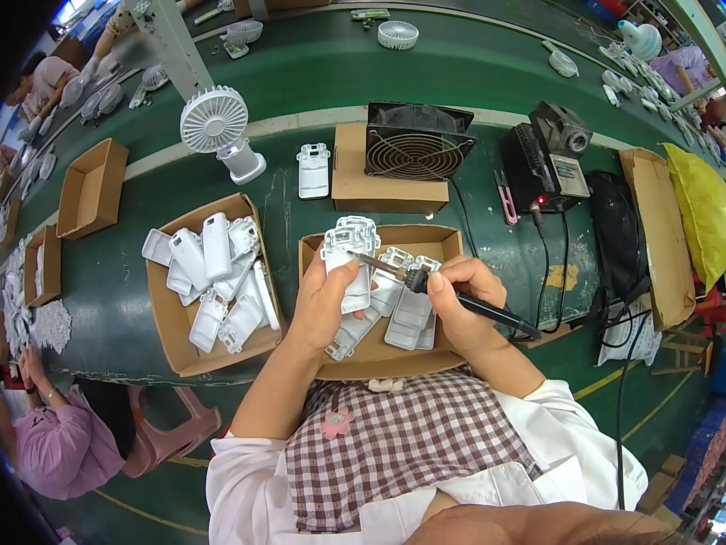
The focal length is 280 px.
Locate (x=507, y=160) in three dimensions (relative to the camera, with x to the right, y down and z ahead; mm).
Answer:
(258, -208, 431)

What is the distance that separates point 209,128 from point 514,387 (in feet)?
1.69

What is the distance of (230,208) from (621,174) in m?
0.88

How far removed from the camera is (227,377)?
1.273ft

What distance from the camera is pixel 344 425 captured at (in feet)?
0.82

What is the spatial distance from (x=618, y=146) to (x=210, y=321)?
1041 mm

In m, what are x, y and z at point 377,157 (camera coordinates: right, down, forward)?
(0.015, -0.141, 0.323)

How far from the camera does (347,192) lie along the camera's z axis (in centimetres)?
37.3

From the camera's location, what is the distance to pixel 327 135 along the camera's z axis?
16.74 inches

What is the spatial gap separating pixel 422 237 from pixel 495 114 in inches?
13.41

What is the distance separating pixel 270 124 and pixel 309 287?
1.107 ft

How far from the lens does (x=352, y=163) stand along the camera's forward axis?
0.38 meters

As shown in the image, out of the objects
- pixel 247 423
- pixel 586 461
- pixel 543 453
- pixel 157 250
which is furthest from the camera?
pixel 157 250

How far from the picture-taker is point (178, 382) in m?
0.39

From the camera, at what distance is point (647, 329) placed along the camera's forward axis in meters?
0.96

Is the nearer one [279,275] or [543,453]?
[543,453]

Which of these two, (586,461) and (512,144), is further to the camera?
(512,144)

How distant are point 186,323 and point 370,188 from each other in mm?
354

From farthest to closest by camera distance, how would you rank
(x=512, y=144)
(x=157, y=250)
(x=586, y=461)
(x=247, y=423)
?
(x=512, y=144) → (x=157, y=250) → (x=247, y=423) → (x=586, y=461)

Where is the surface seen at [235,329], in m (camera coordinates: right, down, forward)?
(-0.194, 0.083, 0.384)

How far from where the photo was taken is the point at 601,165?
0.47 meters

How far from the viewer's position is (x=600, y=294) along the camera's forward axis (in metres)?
0.42

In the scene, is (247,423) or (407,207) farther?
(407,207)
